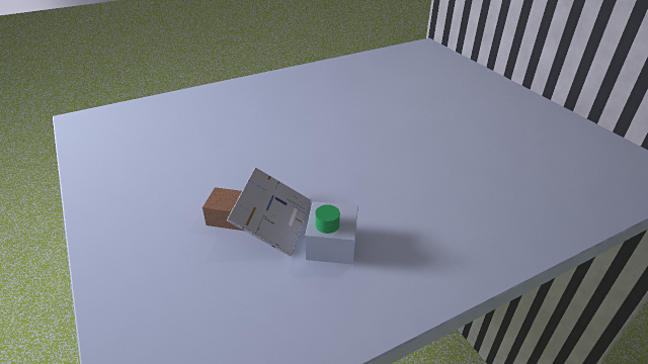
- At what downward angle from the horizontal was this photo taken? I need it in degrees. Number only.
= 38
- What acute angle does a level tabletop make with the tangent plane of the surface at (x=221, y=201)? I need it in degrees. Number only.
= 0
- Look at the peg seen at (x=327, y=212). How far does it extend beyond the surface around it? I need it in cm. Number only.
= 2
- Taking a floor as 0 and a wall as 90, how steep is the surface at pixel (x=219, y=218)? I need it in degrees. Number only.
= 90
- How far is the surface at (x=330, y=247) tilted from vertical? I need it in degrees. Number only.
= 0
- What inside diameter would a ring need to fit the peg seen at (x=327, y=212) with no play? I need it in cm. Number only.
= 3
